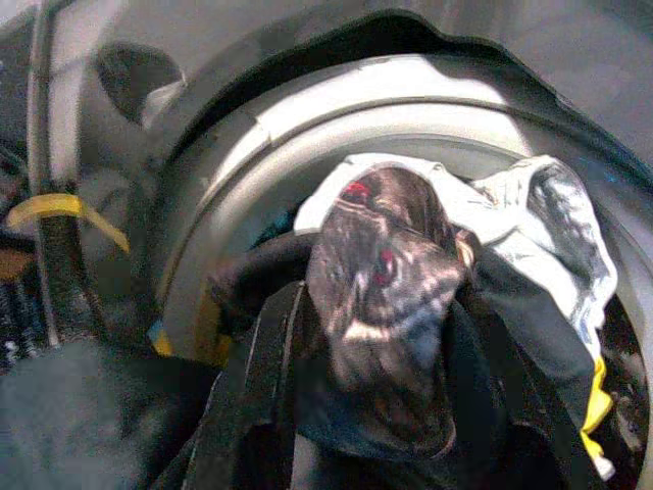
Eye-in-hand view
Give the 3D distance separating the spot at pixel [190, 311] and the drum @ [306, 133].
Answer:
18.3 centimetres
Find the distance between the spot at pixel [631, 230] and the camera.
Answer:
26.6 centimetres
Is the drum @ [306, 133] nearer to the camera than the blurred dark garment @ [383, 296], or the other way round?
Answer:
the blurred dark garment
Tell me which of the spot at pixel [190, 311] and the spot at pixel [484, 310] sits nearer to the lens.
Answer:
the spot at pixel [484, 310]
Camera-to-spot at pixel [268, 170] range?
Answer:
35.3 centimetres
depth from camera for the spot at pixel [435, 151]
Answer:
36.1 centimetres
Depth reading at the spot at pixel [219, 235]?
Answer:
35.7 centimetres
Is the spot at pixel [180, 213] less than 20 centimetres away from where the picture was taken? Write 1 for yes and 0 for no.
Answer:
0
